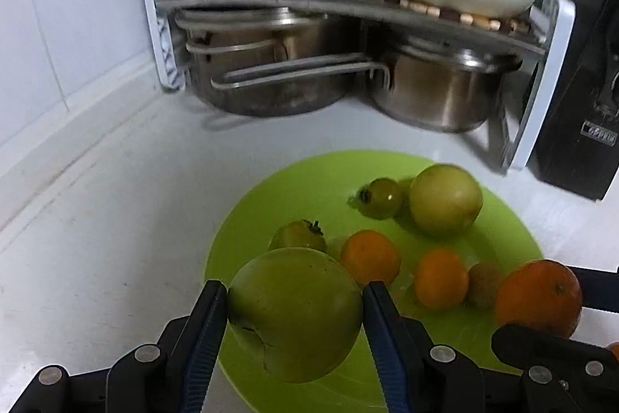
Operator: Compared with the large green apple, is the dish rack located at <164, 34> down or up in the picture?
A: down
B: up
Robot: B
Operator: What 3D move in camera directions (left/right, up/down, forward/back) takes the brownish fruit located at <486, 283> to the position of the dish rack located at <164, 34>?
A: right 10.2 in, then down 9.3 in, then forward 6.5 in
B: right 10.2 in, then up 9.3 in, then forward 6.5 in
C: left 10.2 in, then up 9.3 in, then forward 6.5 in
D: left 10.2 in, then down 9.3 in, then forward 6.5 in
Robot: C
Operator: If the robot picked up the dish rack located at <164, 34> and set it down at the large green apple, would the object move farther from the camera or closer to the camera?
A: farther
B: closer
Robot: B
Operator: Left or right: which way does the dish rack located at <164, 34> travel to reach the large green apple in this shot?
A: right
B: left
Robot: A
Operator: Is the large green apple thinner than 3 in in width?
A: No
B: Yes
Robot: B
